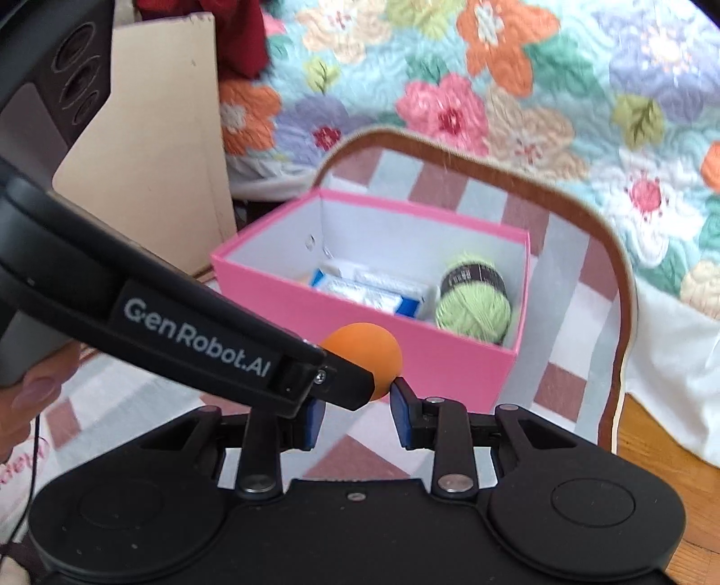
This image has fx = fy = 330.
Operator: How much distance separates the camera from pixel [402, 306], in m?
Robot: 0.340 metres
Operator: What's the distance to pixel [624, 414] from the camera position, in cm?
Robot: 27.7 centimetres
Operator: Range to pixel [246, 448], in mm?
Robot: 69 millimetres
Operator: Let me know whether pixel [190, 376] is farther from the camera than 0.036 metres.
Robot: yes
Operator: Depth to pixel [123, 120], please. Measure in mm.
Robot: 280 millimetres
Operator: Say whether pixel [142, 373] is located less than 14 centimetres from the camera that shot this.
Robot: no
